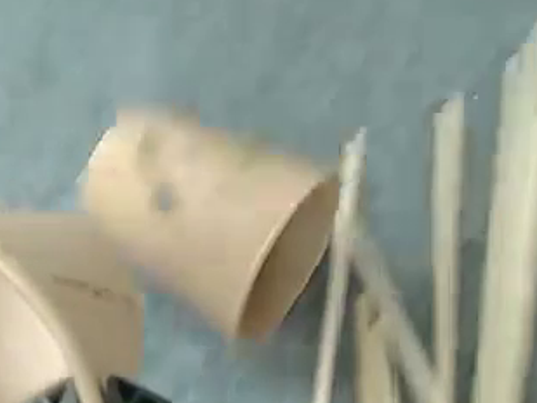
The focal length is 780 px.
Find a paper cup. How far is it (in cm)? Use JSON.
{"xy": [225, 216], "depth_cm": 26.5}
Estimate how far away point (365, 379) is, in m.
0.307
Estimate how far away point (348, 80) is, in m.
0.342
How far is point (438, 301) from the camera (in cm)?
31.3
